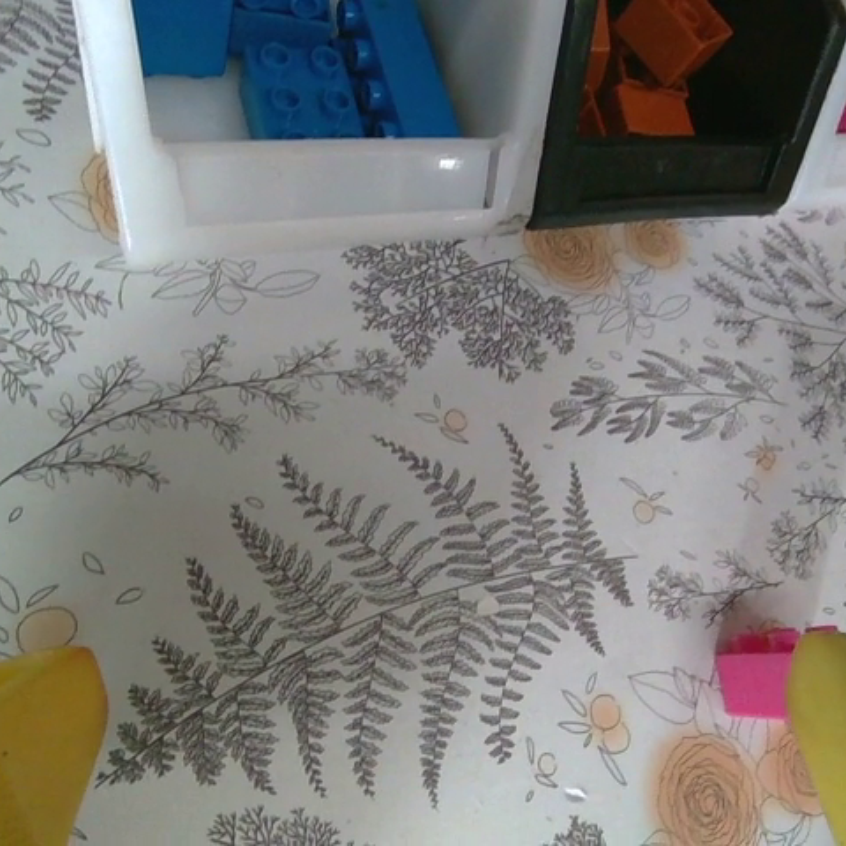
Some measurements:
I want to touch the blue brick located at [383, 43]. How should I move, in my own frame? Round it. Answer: Left: 2 centimetres, up: 9 centimetres and forward: 18 centimetres.
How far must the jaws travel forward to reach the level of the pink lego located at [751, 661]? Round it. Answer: 9 centimetres.
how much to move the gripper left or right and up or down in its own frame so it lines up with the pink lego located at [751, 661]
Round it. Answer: Right: 10 centimetres and down: 9 centimetres.
